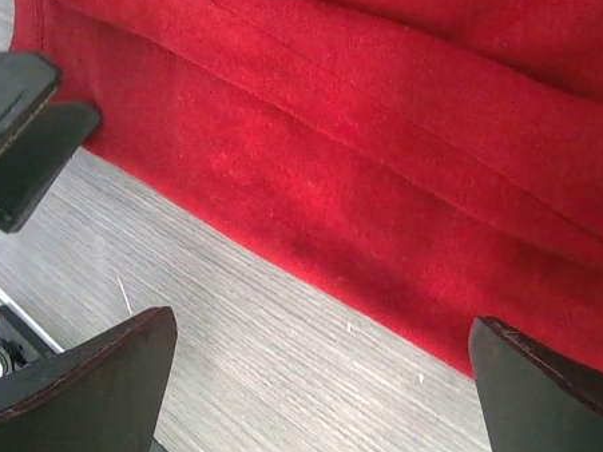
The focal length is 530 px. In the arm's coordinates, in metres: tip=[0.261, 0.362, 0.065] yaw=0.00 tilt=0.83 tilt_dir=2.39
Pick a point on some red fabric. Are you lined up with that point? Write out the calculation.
Red fabric: at (456, 131)
Where the gripper would land, going straight down: (398, 281)
Gap right in the image ≈ 0.018 m
Gap up in the image ≈ 0.052 m
Image right, in the arm's axes = (cos(yaw), sin(yaw)) = (cos(0.00), sin(0.00)) = (1.000, 0.000)
Image up, in the arm's axes = (-sin(yaw), cos(yaw)) = (0.000, 1.000)
Move = gap right × image right + gap up × image up = 0.018 × (1.000, 0.000) + 0.052 × (0.000, 1.000) = (0.018, 0.052) m
Target = tip + move = (0.261, 0.362) + (0.018, 0.052) = (0.279, 0.414) m
Distance to move = √(0.018² + 0.052²) = 0.055 m
Lined up (within 0.02 m)? 0.055 ≥ 0.02, so no
